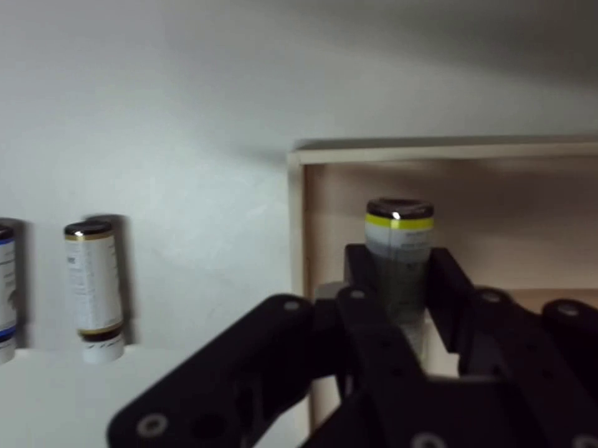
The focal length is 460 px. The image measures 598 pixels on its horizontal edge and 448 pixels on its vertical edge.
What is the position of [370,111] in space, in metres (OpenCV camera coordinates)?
(0.039, -0.061, 0.244)

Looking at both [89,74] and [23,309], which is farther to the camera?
[23,309]

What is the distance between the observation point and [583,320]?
113 mm

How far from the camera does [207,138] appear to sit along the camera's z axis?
251 mm

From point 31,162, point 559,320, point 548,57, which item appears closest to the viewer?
point 559,320

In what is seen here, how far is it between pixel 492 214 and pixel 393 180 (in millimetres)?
59

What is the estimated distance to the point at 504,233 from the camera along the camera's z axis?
25.1 cm

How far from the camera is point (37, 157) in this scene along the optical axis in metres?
0.26

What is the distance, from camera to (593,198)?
0.24 m

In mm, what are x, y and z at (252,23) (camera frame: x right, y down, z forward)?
(-24, -103, 237)

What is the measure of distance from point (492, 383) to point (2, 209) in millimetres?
271

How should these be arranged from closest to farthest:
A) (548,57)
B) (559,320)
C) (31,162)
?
(559,320)
(548,57)
(31,162)

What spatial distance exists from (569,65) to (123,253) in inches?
10.43

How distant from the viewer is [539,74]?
0.23 metres

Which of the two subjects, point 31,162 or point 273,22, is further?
point 31,162

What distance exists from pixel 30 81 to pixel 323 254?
18.1 cm

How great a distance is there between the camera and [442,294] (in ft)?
0.48

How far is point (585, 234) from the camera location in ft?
0.81

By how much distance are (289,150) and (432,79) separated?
8.4 cm

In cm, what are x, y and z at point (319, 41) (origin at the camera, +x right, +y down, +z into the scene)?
(1.1, -9.5, 23.7)

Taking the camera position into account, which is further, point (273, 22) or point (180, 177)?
point (180, 177)

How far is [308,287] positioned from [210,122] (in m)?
0.11

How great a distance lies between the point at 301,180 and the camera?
248 millimetres
